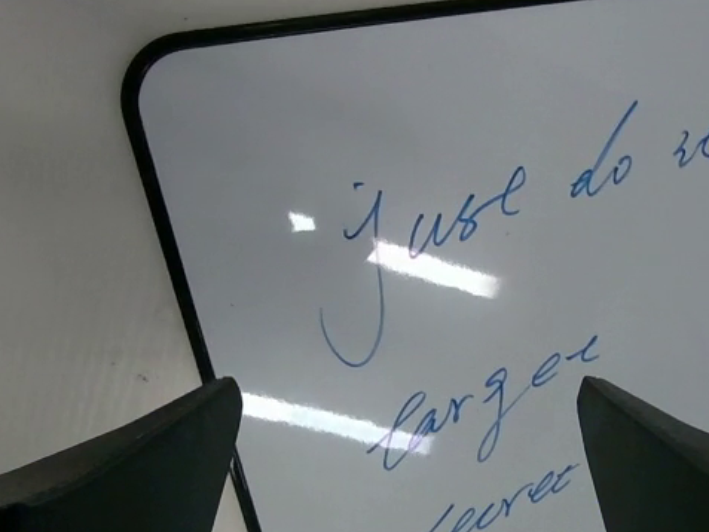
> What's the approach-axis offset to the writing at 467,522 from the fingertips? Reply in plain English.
In the gripper's forward direction, the gap from the tips to the writing at 467,522 measures 3.1 centimeters.
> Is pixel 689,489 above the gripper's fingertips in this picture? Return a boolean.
False.
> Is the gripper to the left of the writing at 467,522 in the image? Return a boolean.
True
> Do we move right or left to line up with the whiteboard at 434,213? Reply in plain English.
In this image, the whiteboard at 434,213 sits on the gripper's right.
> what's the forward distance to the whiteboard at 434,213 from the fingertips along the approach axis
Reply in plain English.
The approach depth from the fingertips to the whiteboard at 434,213 is about 11.5 centimeters.
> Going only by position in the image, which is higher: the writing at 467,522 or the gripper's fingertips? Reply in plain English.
In the image, the gripper's fingertips appear higher than the writing at 467,522.
